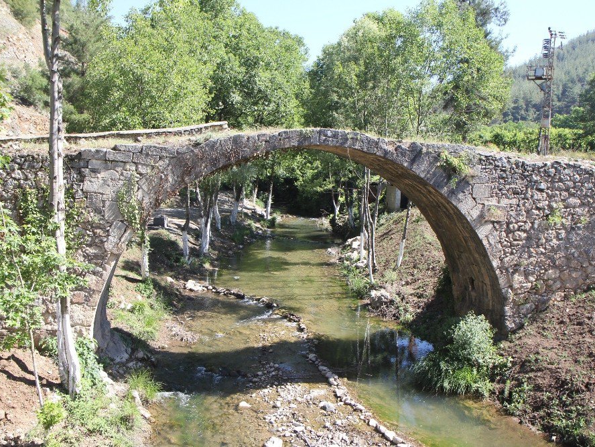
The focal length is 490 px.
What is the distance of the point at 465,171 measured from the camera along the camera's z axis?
32.9 ft

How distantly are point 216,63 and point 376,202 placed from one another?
9094 mm

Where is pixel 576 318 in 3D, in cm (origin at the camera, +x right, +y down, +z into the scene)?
(582, 198, 1022)

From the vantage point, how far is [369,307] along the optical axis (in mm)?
15891

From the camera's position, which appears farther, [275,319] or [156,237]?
[156,237]

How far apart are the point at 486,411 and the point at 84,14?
2792 cm

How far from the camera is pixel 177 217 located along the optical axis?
26563 millimetres

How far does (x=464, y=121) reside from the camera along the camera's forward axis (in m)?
22.1

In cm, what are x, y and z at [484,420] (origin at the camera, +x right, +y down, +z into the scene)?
(347, 366, 911)

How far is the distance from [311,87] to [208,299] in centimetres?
1415

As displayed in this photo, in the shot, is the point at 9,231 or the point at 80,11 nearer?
the point at 9,231

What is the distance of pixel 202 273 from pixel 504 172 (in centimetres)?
1236

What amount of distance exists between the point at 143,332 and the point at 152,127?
659 centimetres

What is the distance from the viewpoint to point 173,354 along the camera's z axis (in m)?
11.6

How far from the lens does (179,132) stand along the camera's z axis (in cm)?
914

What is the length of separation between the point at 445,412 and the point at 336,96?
535 inches

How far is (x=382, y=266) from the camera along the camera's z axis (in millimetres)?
19831

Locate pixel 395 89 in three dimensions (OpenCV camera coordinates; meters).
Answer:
(3.51, -4.78, 17.47)

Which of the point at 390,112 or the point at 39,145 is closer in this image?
the point at 39,145

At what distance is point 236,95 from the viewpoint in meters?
20.5

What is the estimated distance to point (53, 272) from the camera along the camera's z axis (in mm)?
7262

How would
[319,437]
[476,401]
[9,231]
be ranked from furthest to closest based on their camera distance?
[476,401] → [319,437] → [9,231]

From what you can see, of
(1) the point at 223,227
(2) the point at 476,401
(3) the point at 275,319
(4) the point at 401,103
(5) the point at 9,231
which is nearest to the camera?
(5) the point at 9,231
